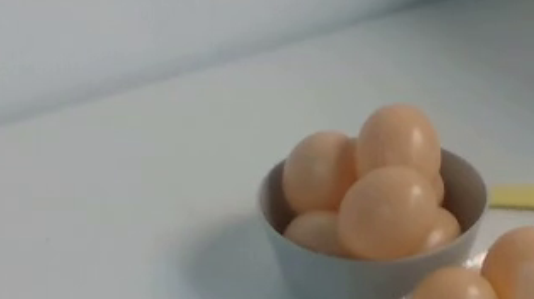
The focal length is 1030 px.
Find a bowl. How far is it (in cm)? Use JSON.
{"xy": [335, 284], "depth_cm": 51.7}
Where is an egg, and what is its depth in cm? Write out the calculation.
Location: (388, 211)
Endpoints: (339, 214), (434, 214)
Apparent size = 434 - 339 = 95 px
True size ~ 4.7 cm
Distance = focal length * true size / apparent size = 1030 * 4.7 / 95 = 51.0 cm
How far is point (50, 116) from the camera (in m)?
0.768
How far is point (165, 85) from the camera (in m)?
0.788
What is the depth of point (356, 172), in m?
0.528
